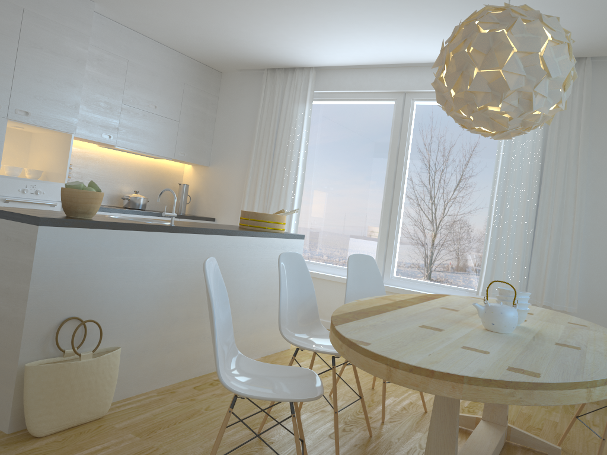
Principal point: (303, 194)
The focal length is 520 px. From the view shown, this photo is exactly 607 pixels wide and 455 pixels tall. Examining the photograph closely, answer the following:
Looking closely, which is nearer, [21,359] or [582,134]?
[21,359]

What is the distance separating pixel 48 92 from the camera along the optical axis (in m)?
4.22

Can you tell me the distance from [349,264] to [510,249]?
1783mm

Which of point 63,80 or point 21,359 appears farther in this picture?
point 63,80

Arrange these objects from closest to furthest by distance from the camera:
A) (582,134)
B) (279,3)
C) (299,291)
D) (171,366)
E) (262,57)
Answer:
(299,291)
(171,366)
(279,3)
(582,134)
(262,57)

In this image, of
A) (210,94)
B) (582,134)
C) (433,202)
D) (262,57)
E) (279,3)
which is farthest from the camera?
(210,94)

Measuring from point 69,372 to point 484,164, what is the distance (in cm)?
383

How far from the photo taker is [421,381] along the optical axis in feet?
4.79

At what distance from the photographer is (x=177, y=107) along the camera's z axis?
5.76 m

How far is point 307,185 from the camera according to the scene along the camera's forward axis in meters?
5.72

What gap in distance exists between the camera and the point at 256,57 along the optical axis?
217 inches

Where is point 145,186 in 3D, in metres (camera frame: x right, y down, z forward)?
(-1.80, -0.09, 5.98)

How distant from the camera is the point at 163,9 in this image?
447 centimetres

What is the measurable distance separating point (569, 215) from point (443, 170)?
118 cm

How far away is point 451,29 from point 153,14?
101 inches

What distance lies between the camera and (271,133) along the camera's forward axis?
5.83m

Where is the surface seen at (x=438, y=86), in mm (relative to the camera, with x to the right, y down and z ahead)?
(650, -517, 2519)

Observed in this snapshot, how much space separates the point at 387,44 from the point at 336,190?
5.34ft

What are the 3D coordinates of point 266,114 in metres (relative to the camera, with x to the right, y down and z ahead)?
(-0.42, -0.90, 5.92)

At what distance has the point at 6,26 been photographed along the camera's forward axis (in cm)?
389

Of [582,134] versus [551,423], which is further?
[582,134]

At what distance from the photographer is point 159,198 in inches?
125

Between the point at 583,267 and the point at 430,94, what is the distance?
2.07 m
